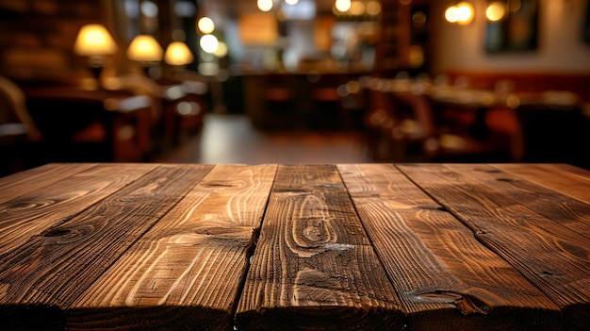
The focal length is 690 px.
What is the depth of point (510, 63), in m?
5.773
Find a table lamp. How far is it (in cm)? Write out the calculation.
Pixel: (94, 46)
Endpoints: (91, 24), (97, 79)
Apparent span = √((97 - 91)² + (79 - 24)²) = 55 px
Physical span ≈ 40.0 cm
Depth = focal length × physical span / apparent span = 690 × 40.0 / 55 = 501.8 cm
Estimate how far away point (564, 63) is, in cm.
498.8
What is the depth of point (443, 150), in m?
3.993
